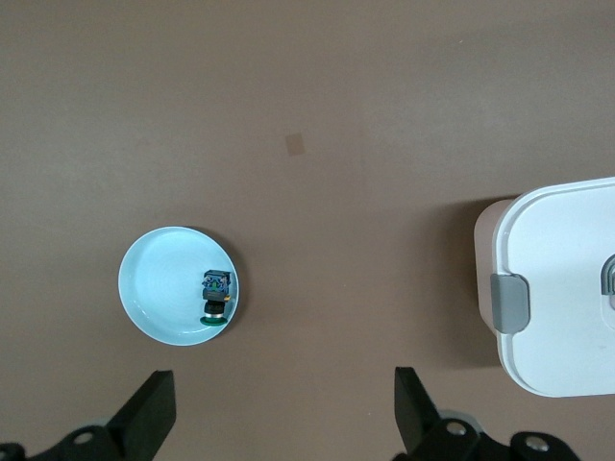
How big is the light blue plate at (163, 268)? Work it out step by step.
True span: about 18.5 cm
Opposite edges: (118, 286), (238, 286)
Span in the image = 238 - 118 = 120 px
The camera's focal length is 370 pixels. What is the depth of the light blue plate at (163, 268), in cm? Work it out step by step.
Depth = focal length * true span / span in the image = 370 * 18.5 / 120 = 57.0 cm
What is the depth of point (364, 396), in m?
0.583
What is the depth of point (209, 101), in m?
0.535
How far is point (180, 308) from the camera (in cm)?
57.9
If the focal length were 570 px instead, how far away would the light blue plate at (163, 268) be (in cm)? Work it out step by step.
Depth = focal length * true span / span in the image = 570 * 18.5 / 120 = 87.9 cm
